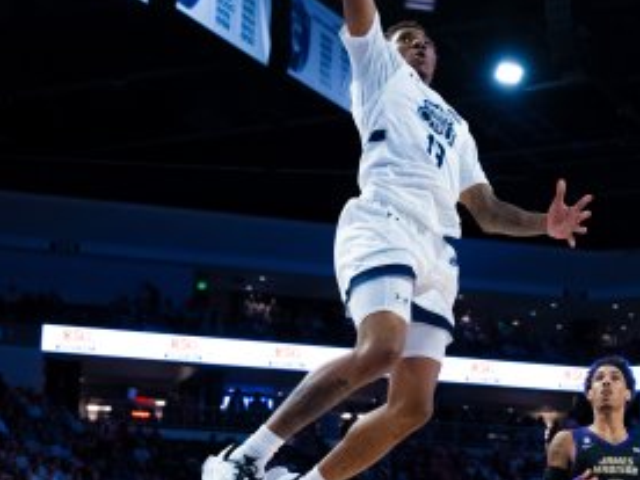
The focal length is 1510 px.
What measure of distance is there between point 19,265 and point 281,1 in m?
17.4

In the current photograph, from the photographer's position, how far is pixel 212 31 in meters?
17.4

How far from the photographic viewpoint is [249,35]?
59.2 feet

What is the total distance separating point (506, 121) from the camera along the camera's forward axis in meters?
29.0

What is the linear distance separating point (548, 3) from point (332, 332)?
692 inches

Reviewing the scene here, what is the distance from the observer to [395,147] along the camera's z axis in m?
5.45

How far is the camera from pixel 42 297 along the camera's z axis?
109ft

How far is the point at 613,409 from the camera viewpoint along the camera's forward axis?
7011 millimetres

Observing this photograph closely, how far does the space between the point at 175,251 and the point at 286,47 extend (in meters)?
17.4

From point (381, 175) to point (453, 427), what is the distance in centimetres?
3223

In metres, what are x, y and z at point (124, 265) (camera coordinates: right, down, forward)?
(-4.64, 0.61, 36.24)

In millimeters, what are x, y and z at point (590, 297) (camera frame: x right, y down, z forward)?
(7209, 1546, 39849)

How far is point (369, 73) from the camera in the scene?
218 inches

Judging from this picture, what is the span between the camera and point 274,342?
35.3m

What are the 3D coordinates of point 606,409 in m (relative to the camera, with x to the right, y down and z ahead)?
(1.35, 0.80, 7.04)

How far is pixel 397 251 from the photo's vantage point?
203 inches

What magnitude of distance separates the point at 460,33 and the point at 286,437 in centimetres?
1904
